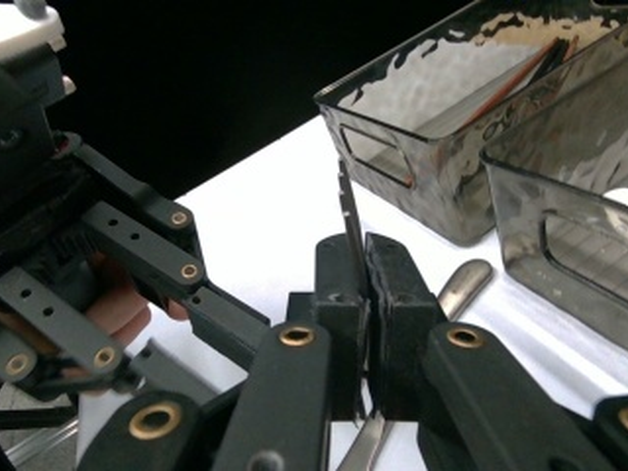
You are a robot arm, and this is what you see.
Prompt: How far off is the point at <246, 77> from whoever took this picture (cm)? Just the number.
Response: 73.3

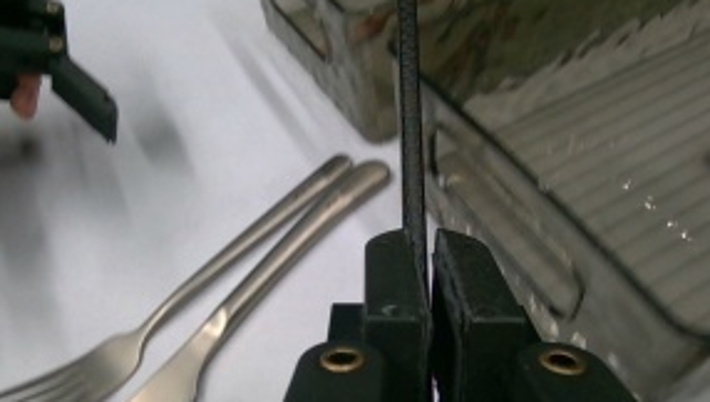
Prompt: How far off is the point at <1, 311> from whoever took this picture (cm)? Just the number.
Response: 24.9

